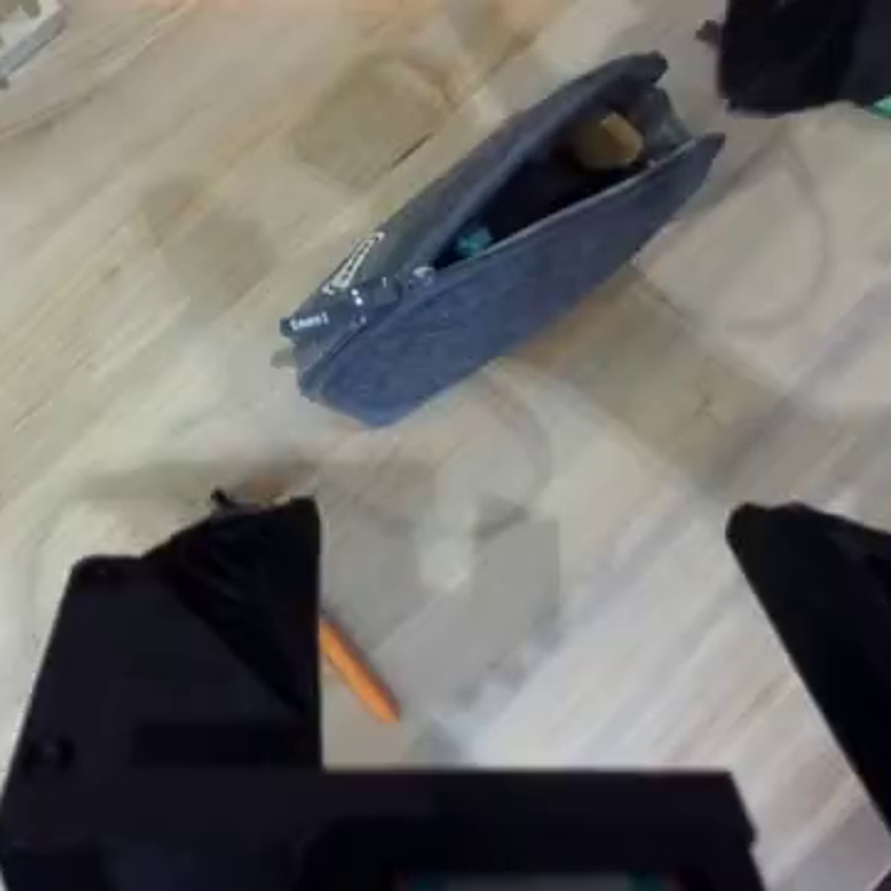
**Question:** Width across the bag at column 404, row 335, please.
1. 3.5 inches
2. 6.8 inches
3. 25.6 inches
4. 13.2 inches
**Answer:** 1. 3.5 inches

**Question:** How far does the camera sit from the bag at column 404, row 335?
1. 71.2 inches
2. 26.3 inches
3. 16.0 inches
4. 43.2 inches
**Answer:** 3. 16.0 inches

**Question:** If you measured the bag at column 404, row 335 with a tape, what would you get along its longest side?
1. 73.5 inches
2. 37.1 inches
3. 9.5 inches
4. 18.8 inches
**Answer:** 3. 9.5 inches

